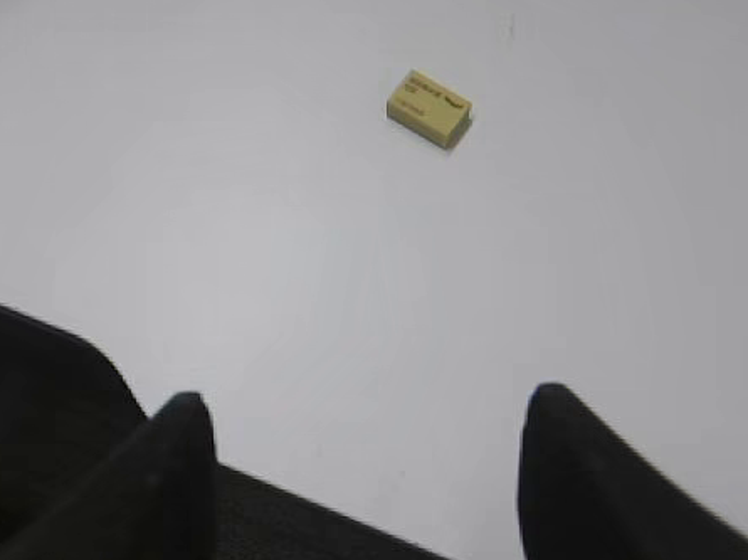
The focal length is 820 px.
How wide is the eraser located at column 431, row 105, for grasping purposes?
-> 24 mm.
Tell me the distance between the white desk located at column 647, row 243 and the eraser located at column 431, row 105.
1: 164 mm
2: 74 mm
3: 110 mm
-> 3: 110 mm
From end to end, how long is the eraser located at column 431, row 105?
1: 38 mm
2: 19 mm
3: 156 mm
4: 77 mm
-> 1: 38 mm
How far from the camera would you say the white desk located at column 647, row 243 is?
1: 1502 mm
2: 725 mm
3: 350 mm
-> 3: 350 mm
